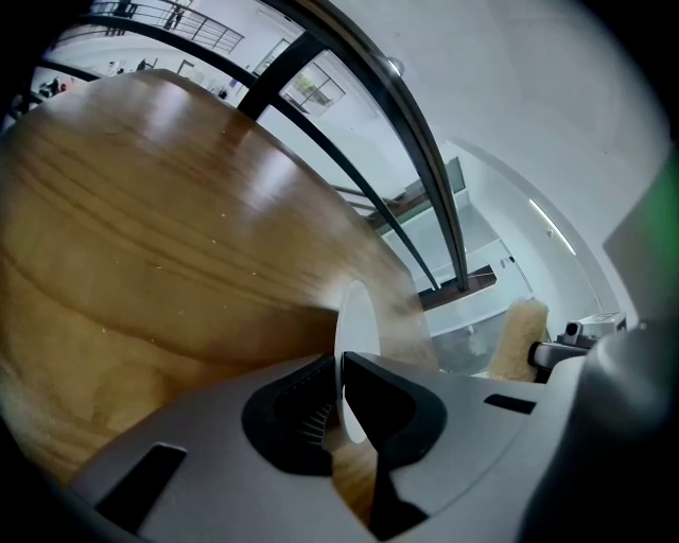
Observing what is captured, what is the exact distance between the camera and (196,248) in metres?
0.090

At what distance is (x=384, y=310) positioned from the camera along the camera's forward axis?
294 mm

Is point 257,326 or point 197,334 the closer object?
point 197,334

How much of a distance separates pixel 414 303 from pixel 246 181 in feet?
1.792

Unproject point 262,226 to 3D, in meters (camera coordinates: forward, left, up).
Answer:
(0.145, 0.074, 0.047)

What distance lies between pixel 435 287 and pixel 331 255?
1.101m

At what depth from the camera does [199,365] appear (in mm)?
66

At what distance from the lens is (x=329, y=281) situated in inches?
7.65

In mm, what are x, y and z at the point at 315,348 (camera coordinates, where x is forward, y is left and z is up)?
(137, 20, -67)

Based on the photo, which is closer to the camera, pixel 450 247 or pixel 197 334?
pixel 197 334

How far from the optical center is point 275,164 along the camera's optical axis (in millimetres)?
206

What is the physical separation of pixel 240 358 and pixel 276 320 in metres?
0.040

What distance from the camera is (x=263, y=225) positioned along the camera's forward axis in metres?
0.147

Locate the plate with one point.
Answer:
(358,318)

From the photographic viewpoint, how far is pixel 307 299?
0.503 feet

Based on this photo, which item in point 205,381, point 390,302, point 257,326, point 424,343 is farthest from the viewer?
point 424,343

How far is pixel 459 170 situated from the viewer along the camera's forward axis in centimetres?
249.9

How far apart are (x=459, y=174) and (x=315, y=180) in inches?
156.35
